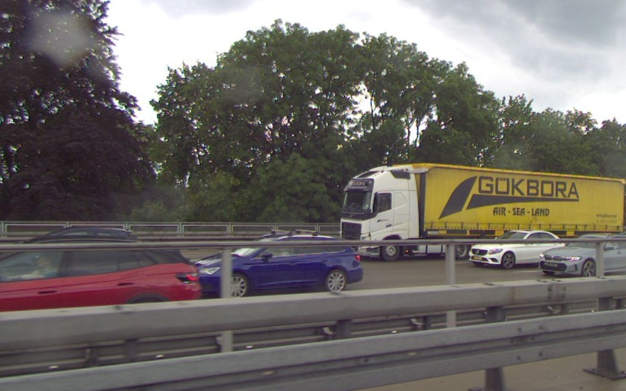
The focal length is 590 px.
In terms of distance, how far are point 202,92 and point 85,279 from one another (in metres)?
44.9

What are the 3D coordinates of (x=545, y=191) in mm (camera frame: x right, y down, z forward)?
(11688, -189, 28750)

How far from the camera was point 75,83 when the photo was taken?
35.8 m

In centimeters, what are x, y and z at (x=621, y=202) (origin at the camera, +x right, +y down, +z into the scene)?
(1700, 37, 3120)

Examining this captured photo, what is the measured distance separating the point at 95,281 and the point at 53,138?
28218 millimetres

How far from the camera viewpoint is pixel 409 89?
45.8 meters

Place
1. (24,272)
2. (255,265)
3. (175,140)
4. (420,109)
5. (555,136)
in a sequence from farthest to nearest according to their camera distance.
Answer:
(175,140), (555,136), (420,109), (255,265), (24,272)

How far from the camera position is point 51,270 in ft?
27.5

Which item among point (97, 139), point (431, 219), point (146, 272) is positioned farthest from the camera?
point (97, 139)

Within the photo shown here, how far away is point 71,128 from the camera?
110ft

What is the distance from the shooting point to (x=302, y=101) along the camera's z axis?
137ft

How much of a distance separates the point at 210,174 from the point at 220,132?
10126 millimetres

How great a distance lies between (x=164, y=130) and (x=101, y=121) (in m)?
22.3

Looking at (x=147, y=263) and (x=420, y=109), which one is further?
(x=420, y=109)

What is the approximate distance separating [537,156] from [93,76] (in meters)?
36.7

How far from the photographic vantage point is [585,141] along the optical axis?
172 ft

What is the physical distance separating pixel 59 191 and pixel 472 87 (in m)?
34.8

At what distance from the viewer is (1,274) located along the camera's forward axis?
8111 millimetres

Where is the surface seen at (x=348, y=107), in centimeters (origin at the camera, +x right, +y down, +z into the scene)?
(272, -640, 4448)

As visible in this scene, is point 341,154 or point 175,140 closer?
point 341,154

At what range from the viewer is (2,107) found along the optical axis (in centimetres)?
3389

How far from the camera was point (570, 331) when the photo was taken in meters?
4.34

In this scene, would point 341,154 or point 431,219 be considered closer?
point 431,219
